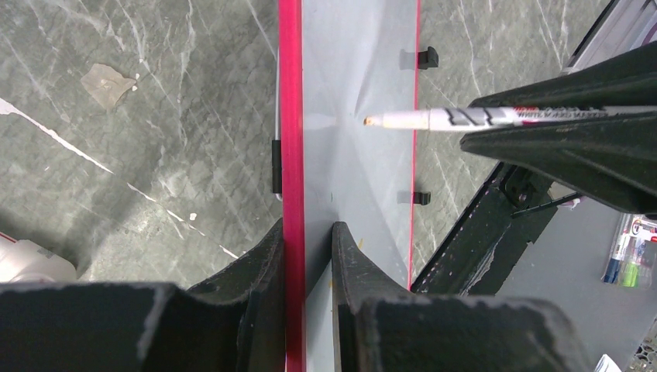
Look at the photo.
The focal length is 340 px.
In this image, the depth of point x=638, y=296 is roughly 0.588 m.
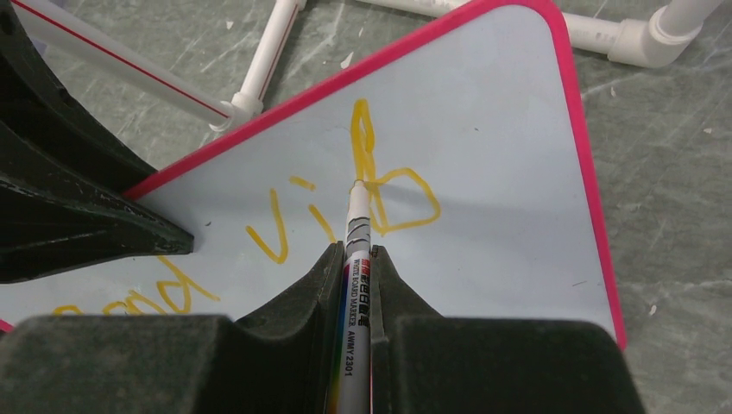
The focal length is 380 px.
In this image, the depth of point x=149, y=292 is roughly 0.217 m.
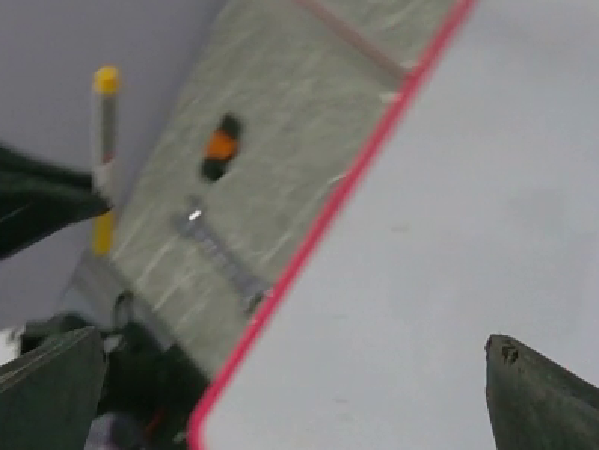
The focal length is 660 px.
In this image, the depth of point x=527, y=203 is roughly 0.281 m.
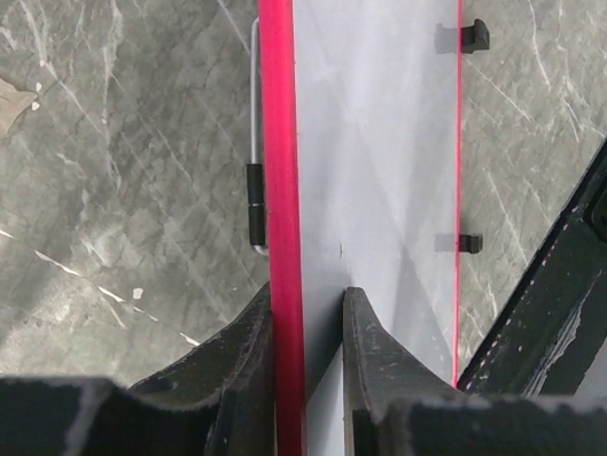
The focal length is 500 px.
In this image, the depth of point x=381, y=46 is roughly 0.162 m.
